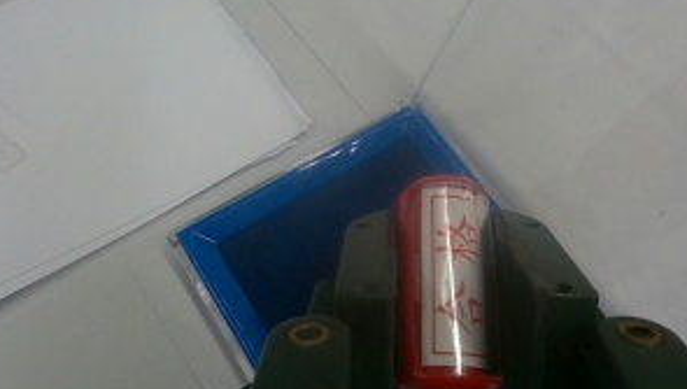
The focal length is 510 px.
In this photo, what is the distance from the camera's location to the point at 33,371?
0.472ft

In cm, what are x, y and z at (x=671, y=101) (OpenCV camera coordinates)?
(12.7, -3.6, 18.5)

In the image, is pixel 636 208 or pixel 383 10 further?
pixel 383 10

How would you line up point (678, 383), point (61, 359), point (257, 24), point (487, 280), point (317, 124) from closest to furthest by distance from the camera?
1. point (678, 383)
2. point (487, 280)
3. point (61, 359)
4. point (317, 124)
5. point (257, 24)

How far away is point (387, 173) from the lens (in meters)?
0.155

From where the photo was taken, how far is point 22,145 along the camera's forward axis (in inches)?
6.90

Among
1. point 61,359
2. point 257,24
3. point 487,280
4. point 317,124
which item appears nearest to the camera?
point 487,280

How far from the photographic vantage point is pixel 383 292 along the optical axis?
75 mm

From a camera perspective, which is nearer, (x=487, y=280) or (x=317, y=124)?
(x=487, y=280)

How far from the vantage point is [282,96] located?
0.184 metres

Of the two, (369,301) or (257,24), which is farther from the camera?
(257,24)

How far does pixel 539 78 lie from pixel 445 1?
50 millimetres

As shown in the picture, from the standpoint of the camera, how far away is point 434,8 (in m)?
0.205

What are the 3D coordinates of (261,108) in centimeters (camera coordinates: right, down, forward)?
(-2.8, -3.0, 18.2)

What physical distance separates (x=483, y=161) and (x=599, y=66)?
0.221 feet

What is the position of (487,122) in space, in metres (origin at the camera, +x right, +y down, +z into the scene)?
(0.053, -0.026, 0.181)

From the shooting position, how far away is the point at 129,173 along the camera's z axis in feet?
0.560

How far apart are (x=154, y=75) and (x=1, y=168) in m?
0.056

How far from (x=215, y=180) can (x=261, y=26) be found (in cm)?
6.7

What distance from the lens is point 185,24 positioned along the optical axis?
0.652 feet

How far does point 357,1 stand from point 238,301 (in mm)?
130

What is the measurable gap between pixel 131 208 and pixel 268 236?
50 millimetres

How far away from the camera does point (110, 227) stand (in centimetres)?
16.2
